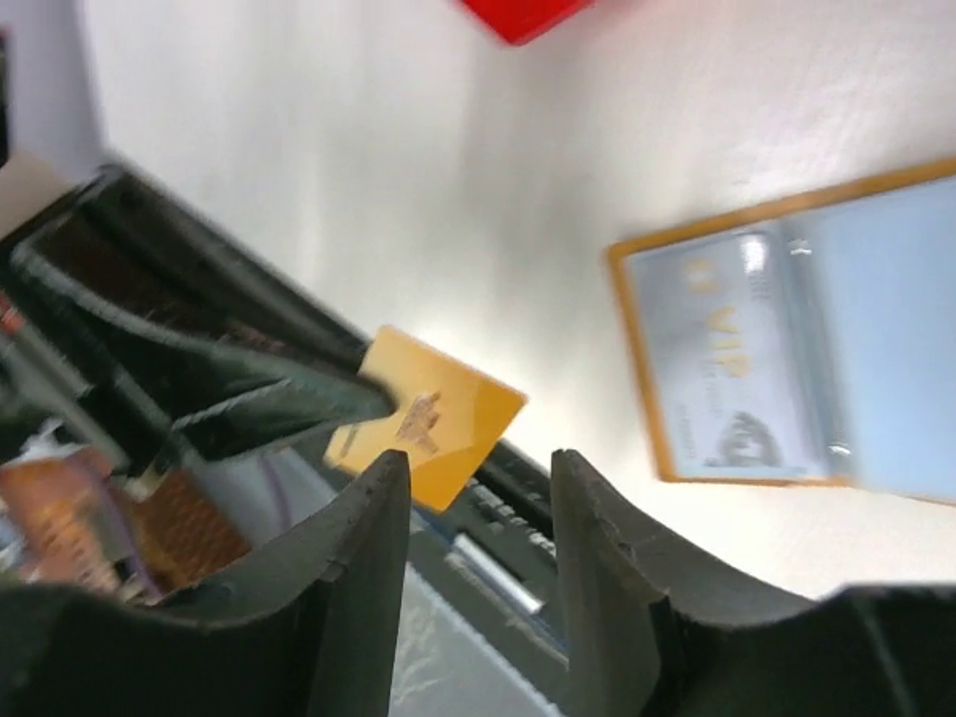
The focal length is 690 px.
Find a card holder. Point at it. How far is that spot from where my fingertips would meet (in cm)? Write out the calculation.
Where the fingertips would meet: pixel (478, 462), depth ≈ 15.0 cm
Card holder: pixel (848, 314), depth ≈ 22.2 cm
Forward = object depth − fingertip depth = 22.2 − 15.0 = 7.2 cm
Right of the fingertips ≈ 11.9 cm
Down from the fingertips ≈ -4.0 cm
Straight-line distance = √(forward² + right² + down²) = √(7.2² + 11.9² + (-4.0)²) = 14.5 cm
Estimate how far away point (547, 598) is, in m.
0.39
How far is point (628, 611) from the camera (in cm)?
6.8
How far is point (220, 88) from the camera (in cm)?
47.5
